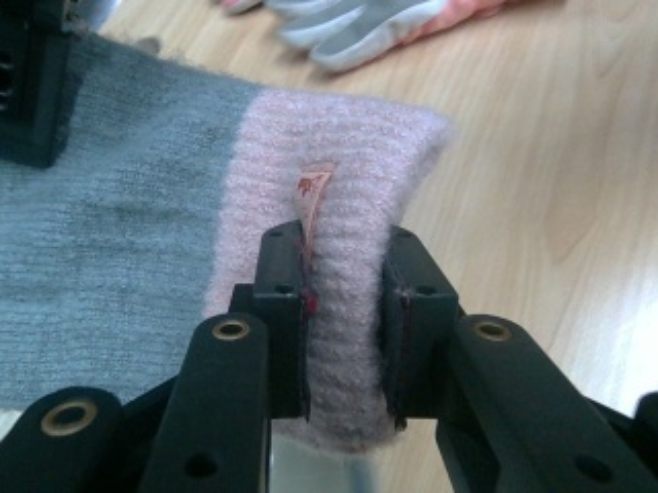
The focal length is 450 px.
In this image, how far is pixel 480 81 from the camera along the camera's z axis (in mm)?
301

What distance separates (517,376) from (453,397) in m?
0.015

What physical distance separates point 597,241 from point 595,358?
6.0 centimetres

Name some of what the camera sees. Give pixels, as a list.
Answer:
- seemingly fingerless knit glove (114, 224)

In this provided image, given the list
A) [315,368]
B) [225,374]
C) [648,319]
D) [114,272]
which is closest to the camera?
[225,374]

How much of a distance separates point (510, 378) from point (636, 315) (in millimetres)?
192

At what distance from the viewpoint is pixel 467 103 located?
11.63 inches

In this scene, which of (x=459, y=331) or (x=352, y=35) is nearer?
(x=459, y=331)

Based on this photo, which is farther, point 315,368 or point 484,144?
point 484,144

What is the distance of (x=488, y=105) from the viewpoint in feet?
0.952

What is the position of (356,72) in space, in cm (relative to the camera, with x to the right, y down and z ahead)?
(2.0, -12.9, 33.4)

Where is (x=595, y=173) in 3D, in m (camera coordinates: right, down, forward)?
(0.143, -0.039, 0.252)

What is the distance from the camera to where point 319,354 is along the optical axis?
3.51 inches

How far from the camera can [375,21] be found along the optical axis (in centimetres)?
31.4

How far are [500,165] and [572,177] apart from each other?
37 millimetres

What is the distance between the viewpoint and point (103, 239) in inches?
5.34

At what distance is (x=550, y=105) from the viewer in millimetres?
279

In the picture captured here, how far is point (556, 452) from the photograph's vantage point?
0.050 metres
